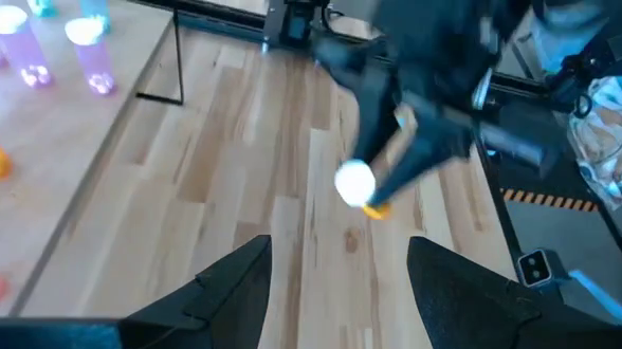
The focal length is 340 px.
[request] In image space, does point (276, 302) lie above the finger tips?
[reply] no
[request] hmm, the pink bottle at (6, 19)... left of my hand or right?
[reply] left
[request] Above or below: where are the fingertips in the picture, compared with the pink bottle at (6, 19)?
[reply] below
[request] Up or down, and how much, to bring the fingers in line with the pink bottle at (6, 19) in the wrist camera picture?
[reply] 92 mm up
